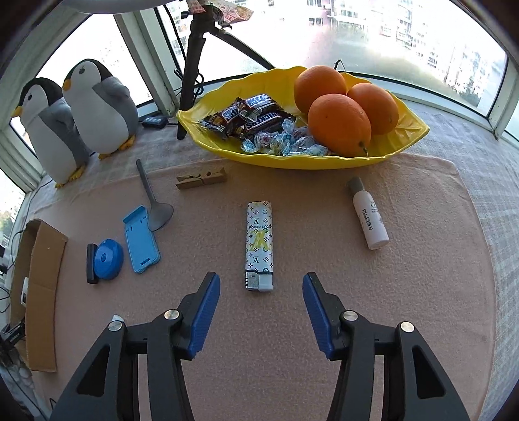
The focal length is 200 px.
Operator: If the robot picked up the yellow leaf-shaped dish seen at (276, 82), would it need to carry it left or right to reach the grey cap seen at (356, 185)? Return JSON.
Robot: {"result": "right"}
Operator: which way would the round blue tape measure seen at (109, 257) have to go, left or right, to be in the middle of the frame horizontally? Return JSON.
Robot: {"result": "right"}
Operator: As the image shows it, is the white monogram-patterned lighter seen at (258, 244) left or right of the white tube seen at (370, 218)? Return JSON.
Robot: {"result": "left"}
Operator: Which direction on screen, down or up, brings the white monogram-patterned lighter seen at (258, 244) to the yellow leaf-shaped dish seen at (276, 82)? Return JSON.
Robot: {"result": "up"}
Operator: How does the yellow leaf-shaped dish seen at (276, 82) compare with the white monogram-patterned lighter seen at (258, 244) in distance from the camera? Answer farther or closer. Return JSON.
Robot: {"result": "farther"}
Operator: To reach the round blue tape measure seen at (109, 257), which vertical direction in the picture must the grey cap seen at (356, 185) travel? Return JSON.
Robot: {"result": "down"}
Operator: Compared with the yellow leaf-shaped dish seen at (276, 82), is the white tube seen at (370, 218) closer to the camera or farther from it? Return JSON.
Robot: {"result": "closer"}
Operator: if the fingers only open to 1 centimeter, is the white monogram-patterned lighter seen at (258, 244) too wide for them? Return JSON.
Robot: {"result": true}
